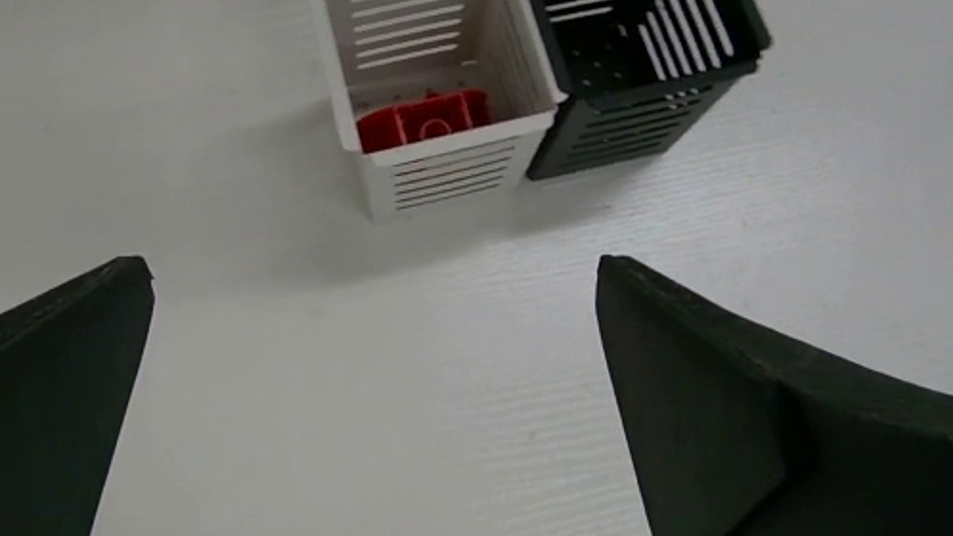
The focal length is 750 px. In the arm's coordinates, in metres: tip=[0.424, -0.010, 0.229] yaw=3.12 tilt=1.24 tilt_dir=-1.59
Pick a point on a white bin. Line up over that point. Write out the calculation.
White bin: pixel (420, 22)
Spot straight below the gripper: (391, 380)
Offset right in the image ≈ 0.016 m
Offset up in the image ≈ 0.152 m
Image right, in the arm's axes = (cos(yaw), sin(yaw)) = (cos(3.12), sin(3.12)) = (-1.000, 0.022)
Image up, in the arm's axes = (-sin(yaw), cos(yaw)) = (-0.022, -1.000)
Move = offset right × image right + offset up × image up = 0.016 × (-1.000, 0.022) + 0.152 × (-0.022, -1.000) = (-0.019, -0.152) m
New position = tip + move = (0.424, -0.010) + (-0.019, -0.152) = (0.405, -0.162) m
Distance to move = √((-0.019)² + (-0.152)²) = 0.153 m
Lined up before moving (within 0.02 m)? 0.153 ≥ 0.02, so no
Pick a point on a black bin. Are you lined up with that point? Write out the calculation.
Black bin: pixel (649, 22)
Spot straight below the gripper: (391, 380)
Offset right in the image ≈ 0.129 m
Offset up in the image ≈ 0.166 m
Image right, in the arm's axes = (cos(yaw), sin(yaw)) = (cos(3.12), sin(3.12)) = (-1.000, 0.022)
Image up, in the arm's axes = (-sin(yaw), cos(yaw)) = (-0.022, -1.000)
Move = offset right × image right + offset up × image up = 0.129 × (-1.000, 0.022) + 0.166 × (-0.022, -1.000) = (-0.133, -0.163) m
New position = tip + move = (0.424, -0.010) + (-0.133, -0.163) = (0.291, -0.173) m
Distance to move = √((-0.133)² + (-0.163)²) = 0.210 m
Lined up (within 0.02 m)? 0.210 ≥ 0.02, so no
